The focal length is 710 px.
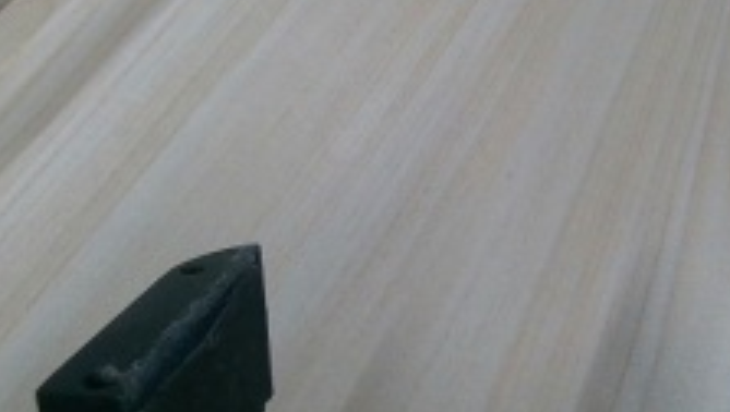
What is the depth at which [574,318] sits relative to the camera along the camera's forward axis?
0.136m

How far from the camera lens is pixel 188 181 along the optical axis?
155mm

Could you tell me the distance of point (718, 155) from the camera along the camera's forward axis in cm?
15.6

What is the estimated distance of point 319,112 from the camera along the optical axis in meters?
0.164

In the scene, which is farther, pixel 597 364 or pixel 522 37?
pixel 522 37

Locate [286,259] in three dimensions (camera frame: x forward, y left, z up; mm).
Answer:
(145, 15, -11)

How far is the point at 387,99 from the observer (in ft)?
0.544

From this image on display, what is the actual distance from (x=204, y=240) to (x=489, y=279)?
0.057 meters

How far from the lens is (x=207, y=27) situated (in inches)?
6.99

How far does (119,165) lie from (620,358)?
109mm

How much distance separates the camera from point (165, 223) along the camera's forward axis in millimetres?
149

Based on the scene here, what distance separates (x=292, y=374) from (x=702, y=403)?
7.7 cm

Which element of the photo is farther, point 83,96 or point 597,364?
point 83,96

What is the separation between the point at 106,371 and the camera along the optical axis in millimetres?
69

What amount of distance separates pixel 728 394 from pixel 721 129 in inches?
2.60

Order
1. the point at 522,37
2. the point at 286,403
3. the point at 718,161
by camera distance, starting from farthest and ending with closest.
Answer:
the point at 522,37 > the point at 718,161 > the point at 286,403

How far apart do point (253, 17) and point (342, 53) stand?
0.94 inches

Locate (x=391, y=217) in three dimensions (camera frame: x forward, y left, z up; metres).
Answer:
(0.149, -0.006, -0.002)

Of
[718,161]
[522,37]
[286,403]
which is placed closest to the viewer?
[286,403]

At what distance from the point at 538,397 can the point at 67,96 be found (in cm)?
11.9

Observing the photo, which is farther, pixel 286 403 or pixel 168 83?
pixel 168 83

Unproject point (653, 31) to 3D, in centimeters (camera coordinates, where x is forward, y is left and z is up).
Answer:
(17.7, -7.4, 4.6)

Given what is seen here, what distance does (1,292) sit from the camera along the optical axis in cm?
14.2
